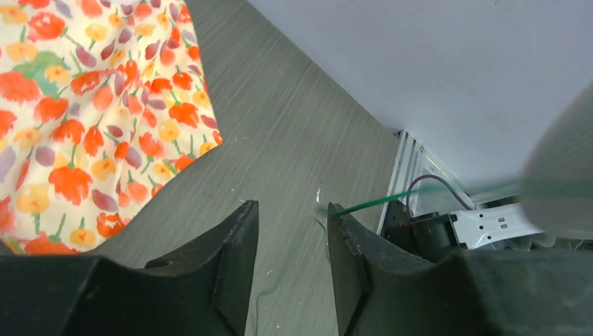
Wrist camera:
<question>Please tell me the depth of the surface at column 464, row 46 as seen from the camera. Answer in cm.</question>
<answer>57.4 centimeters.</answer>
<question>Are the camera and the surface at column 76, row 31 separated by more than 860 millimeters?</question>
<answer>No.</answer>
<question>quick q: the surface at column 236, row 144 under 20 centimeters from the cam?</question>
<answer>No.</answer>
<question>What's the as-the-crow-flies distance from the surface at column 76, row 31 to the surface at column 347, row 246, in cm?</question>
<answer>48.9 centimeters.</answer>
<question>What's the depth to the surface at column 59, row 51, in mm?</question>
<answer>386 millimeters.</answer>
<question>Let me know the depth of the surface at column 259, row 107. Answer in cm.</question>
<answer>55.5 centimeters.</answer>
